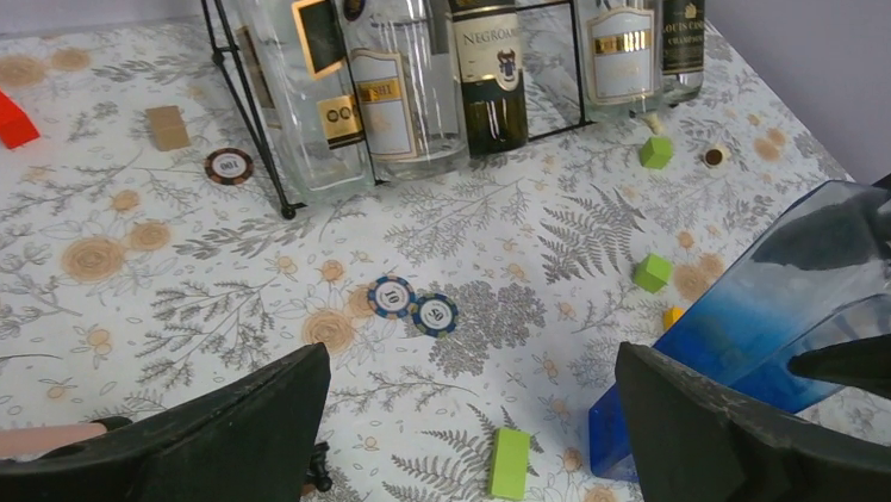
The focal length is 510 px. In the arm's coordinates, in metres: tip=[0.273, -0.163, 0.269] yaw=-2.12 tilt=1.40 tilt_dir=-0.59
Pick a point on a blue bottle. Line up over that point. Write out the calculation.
Blue bottle: at (858, 271)
Spot straight below the gripper: (381, 491)
Gap right in the image ≈ 0.154 m
Gap up in the image ≈ 0.049 m
Image right, in the arm's axes = (cos(yaw), sin(yaw)) = (cos(-2.12), sin(-2.12)) = (-0.522, -0.853)
Image up, in the arm's axes = (-sin(yaw), cos(yaw)) = (0.853, -0.522)
Move = gap right · image right + gap up · image up = 0.154 · (-0.522, -0.853) + 0.049 · (0.853, -0.522) = (-0.039, -0.157) m
New position = tip + move = (0.273, -0.163) + (-0.039, -0.157) = (0.234, -0.320) m
Length of the move = √((-0.039)² + (-0.157)²) = 0.162 m
Lined up before the move (within 0.02 m)? 0.162 ≥ 0.02, so no
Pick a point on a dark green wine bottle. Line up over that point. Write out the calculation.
Dark green wine bottle: at (500, 94)
Spot straight below the gripper: (381, 491)
Gap right in the image ≈ 0.063 m
Gap up in the image ≈ 0.324 m
Image right, in the arm's axes = (cos(yaw), sin(yaw)) = (cos(-2.12), sin(-2.12)) = (-0.522, -0.853)
Image up, in the arm's axes = (-sin(yaw), cos(yaw)) = (0.853, -0.522)
Move = gap right · image right + gap up · image up = 0.063 · (-0.522, -0.853) + 0.324 · (0.853, -0.522) = (0.243, -0.223) m
New position = tip + move = (0.273, -0.163) + (0.243, -0.223) = (0.516, -0.386) m
Length of the move = √(0.243² + (-0.223)²) = 0.330 m
Lined up before the move (within 0.02 m)? 0.330 ≥ 0.02, so no
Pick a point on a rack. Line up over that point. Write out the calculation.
Rack: at (268, 160)
Spot straight below the gripper: (381, 491)
Gap right in the image ≈ -0.121 m
Gap up in the image ≈ 0.240 m
Image right, in the arm's axes = (cos(yaw), sin(yaw)) = (cos(-2.12), sin(-2.12)) = (-0.522, -0.853)
Image up, in the arm's axes = (-sin(yaw), cos(yaw)) = (0.853, -0.522)
Move = gap right · image right + gap up · image up = -0.121 · (-0.522, -0.853) + 0.240 · (0.853, -0.522) = (0.268, -0.022) m
New position = tip + move = (0.273, -0.163) + (0.268, -0.022) = (0.541, -0.185) m
Length of the move = √(0.268² + (-0.022)²) = 0.269 m
Lined up before the move (within 0.02 m)? 0.269 ≥ 0.02, so no
